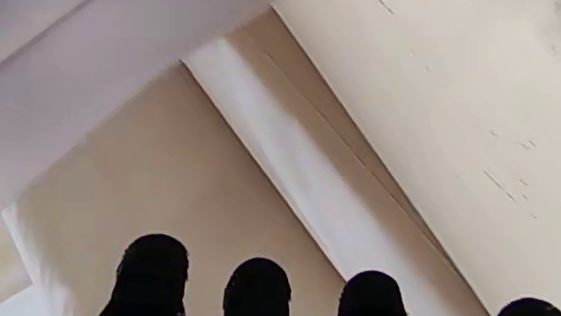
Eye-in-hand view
depth of point column 299, row 186 (inches): 19.1
point column 191, row 179 z distance from camera (inches): 19.5
point column 478, row 6 vs point column 519, row 206 nearer: point column 478, row 6
3D dist point column 344, row 226 to point column 478, row 6 (inches): 9.6
point column 344, row 226 distance from viewpoint (inches): 18.5
distance camera to point column 295, row 166 (inches): 19.2
lens-to-point column 289, row 151 distance (inches): 19.4
